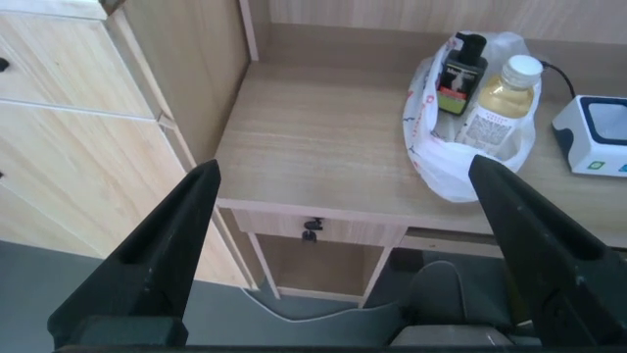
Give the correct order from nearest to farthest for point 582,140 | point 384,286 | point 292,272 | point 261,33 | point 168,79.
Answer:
point 168,79 → point 582,140 → point 261,33 → point 292,272 → point 384,286

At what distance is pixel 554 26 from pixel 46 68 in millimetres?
908

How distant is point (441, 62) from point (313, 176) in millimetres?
271

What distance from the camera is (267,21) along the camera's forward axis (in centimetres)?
71.7

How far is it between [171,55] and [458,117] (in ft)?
1.544

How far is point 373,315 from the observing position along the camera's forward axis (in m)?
1.080

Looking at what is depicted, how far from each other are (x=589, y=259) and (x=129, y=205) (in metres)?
0.722

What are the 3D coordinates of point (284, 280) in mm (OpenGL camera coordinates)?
(-81, -298, -1014)

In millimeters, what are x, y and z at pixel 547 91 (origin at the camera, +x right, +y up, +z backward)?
(455, 178, -625)

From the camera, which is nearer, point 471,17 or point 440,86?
point 440,86

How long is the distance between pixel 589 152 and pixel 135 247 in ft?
1.995

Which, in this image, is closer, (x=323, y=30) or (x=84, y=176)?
(x=84, y=176)

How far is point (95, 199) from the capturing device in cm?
66.5

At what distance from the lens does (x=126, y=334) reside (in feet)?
0.209

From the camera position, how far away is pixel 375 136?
1.825ft

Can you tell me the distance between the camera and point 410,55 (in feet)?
2.259

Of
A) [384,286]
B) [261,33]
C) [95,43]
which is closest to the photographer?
[95,43]

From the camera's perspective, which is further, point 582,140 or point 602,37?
point 602,37

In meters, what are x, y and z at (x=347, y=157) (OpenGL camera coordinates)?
(0.059, 0.043, -0.530)

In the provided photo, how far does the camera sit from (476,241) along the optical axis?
21.48 inches

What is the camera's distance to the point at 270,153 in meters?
0.535

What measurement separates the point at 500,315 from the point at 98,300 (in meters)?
1.275

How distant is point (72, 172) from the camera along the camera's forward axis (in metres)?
0.582
